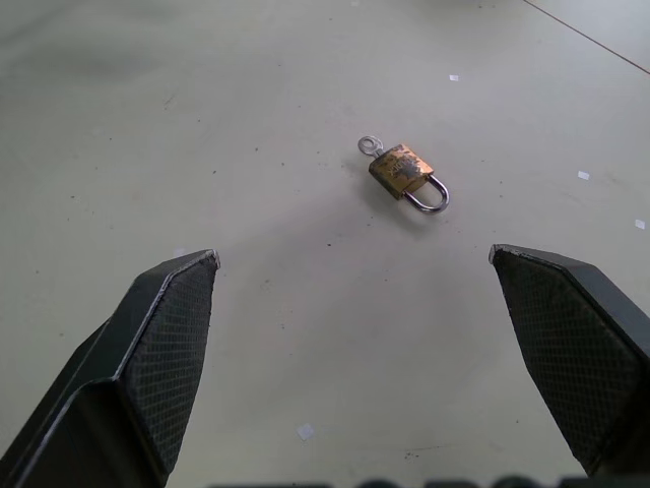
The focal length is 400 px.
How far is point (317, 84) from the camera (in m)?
0.23
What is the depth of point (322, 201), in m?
0.19
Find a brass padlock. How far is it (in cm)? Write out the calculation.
Pixel: (398, 168)
Edges: (386, 189), (419, 157)
Apparent size = √((419 - 386)² + (189 - 157)²) = 46 px
True size ≈ 2.2 cm
Depth = focal length · true size / apparent size = 400 · 2.2 / 46 = 19.1 cm
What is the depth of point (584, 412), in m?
0.07
